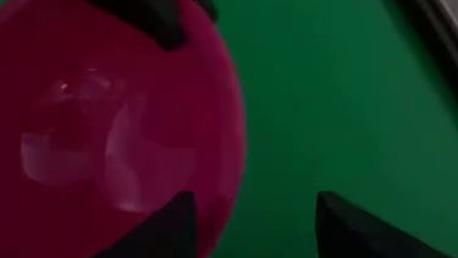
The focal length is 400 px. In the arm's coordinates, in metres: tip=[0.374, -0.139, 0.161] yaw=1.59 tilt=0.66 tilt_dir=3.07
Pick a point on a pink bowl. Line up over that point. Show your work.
Pink bowl: at (90, 120)
Spot straight below the gripper: (216, 239)
Offset right in the image: about -0.058 m
Offset up in the image: about 0.039 m
Image right, in the arm's axes = (cos(yaw), sin(yaw)) = (cos(1.59), sin(1.59)) = (-0.019, 1.000)
Image up, in the arm's axes = (-sin(yaw), cos(yaw)) = (-1.000, -0.019)
Move = offset right * image right + offset up * image up = -0.058 * (-0.019, 1.000) + 0.039 * (-1.000, -0.019) = (-0.038, -0.059) m
Goal = tip + move = (0.374, -0.139) + (-0.038, -0.059) = (0.336, -0.198) m
Length of the move = sqrt((-0.038)^2 + (-0.059)^2) = 0.070 m
Lined up already (within 0.02 m)? 0.070 >= 0.02, so no
